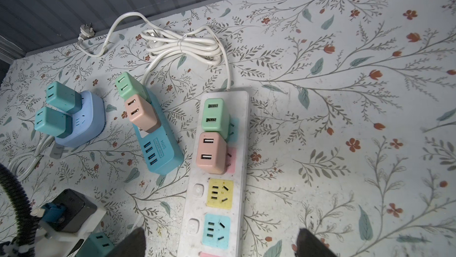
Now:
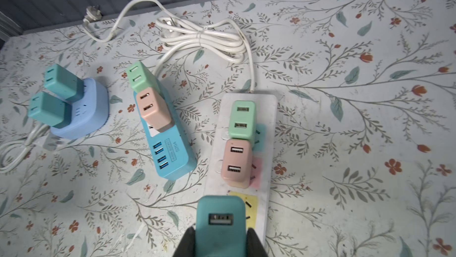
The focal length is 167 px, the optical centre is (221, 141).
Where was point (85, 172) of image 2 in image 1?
[88, 175]
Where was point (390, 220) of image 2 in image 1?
[350, 191]
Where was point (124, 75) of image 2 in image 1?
[116, 85]
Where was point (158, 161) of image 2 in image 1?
[148, 159]
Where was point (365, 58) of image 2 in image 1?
[328, 49]
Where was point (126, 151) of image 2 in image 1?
[122, 153]
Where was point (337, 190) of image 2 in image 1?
[305, 170]
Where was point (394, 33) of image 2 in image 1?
[354, 24]
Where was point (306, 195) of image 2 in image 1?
[278, 177]
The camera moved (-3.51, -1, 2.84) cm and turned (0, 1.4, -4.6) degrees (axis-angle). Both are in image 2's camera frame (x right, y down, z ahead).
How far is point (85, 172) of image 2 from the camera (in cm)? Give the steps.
Match in image 1: (88, 175)
Lens distortion: small
Without the rotation = (88, 175) rotated by (0, -1.4, 4.6) degrees = (79, 165)
Shift in y = 165 - 172 = -7 px, too small to triangulate
Depth ≈ 29.0 cm
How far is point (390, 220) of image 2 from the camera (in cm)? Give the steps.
Match in image 1: (350, 191)
Lens distortion: small, but non-square pixels can throw off triangulation
Depth ≈ 18.2 cm
